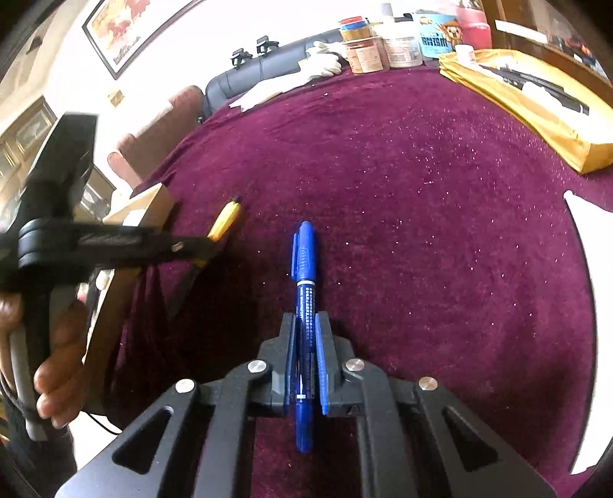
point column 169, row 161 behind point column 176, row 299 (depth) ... 0.26 meters.
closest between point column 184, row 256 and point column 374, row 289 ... Point column 374, row 289.
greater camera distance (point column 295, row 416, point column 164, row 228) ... Point column 164, row 228.
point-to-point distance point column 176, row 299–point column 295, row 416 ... 0.15 meters.
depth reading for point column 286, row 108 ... 0.37 meters.
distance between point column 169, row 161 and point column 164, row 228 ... 0.28 meters.
